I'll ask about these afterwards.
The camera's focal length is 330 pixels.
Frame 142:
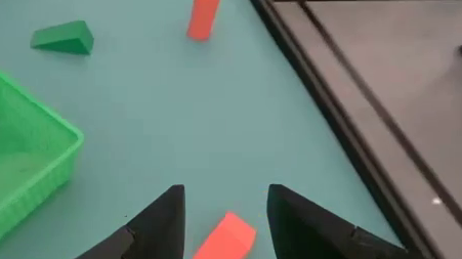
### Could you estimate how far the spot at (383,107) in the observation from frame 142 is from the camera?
179 cm

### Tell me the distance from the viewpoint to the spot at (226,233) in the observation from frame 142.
25 cm

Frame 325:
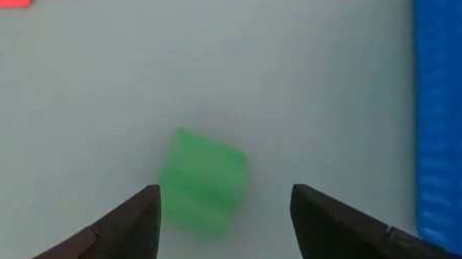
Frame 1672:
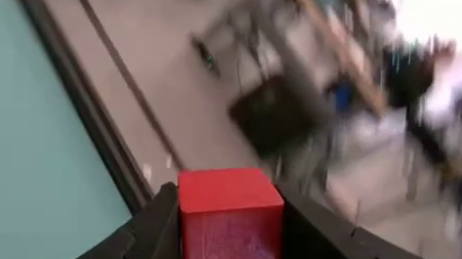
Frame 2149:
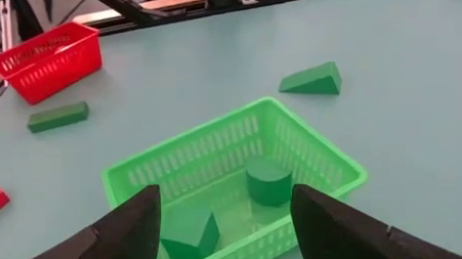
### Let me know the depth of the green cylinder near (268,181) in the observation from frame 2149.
24 cm

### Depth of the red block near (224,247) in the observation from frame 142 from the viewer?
25 cm

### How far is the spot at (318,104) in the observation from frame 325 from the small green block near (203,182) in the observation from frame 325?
6 cm

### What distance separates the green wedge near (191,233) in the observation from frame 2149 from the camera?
21 cm

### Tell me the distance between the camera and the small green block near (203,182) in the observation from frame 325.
14 cm

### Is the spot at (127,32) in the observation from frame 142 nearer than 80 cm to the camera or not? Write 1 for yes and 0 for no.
1

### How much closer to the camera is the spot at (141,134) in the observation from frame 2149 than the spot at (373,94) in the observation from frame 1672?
193 cm

